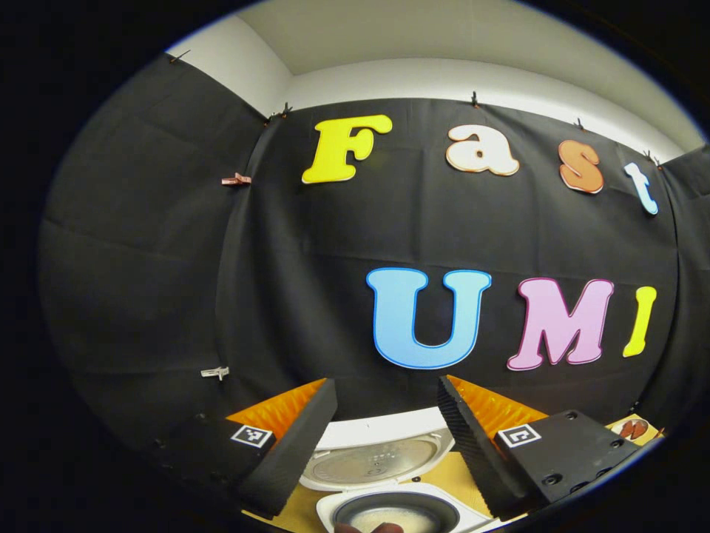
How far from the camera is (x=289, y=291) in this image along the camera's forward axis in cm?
69.4

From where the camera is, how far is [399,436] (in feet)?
0.633

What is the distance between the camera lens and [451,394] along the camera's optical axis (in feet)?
0.345

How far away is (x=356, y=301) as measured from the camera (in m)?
0.643

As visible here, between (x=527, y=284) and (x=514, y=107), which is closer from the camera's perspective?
(x=527, y=284)

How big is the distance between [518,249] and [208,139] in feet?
3.499

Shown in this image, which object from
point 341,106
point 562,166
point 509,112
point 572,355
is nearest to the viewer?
point 572,355

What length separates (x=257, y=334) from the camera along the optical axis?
710mm

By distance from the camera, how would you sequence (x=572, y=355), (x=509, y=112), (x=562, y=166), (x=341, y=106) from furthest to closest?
1. (x=341, y=106)
2. (x=509, y=112)
3. (x=562, y=166)
4. (x=572, y=355)

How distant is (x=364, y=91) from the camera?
77.3 cm

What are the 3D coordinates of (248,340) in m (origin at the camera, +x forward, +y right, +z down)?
(0.706, -0.366, 0.276)

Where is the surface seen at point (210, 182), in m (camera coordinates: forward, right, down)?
(0.651, -0.500, -0.319)

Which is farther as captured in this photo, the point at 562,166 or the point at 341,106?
the point at 341,106

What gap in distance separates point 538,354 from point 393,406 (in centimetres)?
45.4

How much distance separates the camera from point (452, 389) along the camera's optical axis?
11.1 cm

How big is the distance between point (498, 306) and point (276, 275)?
0.654 meters

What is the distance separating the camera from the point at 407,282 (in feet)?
2.008

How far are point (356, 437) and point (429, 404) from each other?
0.475 metres

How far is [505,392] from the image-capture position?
1.582 ft

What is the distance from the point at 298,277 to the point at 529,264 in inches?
26.30

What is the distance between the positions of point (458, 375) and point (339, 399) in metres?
0.360

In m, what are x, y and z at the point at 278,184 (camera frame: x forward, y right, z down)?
(0.767, -0.278, -0.327)

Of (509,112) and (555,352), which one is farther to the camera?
(509,112)
